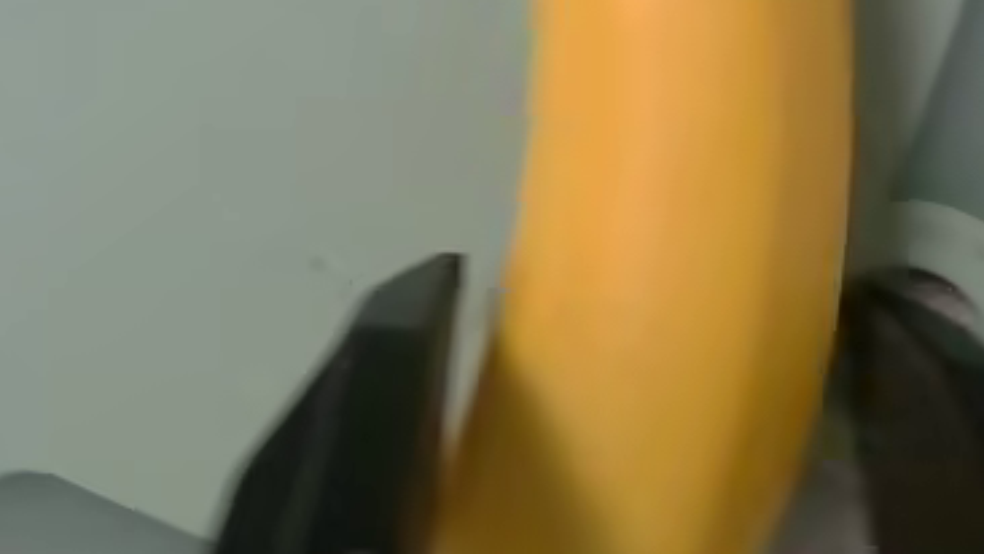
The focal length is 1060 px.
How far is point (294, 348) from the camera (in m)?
0.144
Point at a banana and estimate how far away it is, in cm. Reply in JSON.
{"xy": [646, 404], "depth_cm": 9.8}
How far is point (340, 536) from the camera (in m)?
0.079
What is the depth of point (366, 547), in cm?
7.8
